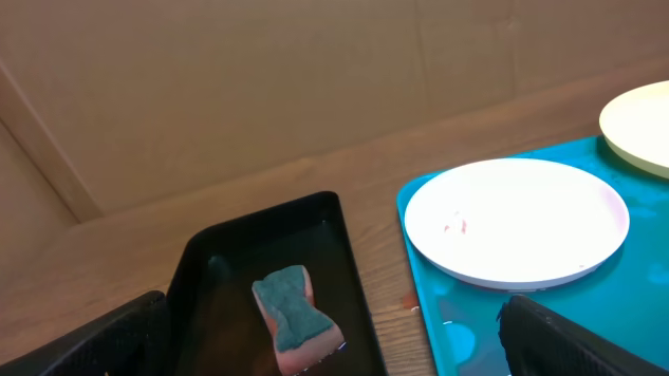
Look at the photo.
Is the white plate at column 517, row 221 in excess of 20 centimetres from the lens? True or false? True
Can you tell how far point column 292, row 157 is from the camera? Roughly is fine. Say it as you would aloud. Sixty-four centimetres
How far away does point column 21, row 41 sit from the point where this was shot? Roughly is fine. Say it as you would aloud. Fifty-three centimetres
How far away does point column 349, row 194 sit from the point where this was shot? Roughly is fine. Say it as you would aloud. Forty-eight centimetres
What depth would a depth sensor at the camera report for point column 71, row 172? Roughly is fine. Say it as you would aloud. Sixty-four centimetres
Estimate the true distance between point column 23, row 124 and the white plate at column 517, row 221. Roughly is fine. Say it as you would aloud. Seventy-eight centimetres
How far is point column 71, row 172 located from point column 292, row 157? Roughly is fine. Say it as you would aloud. Forty-two centimetres
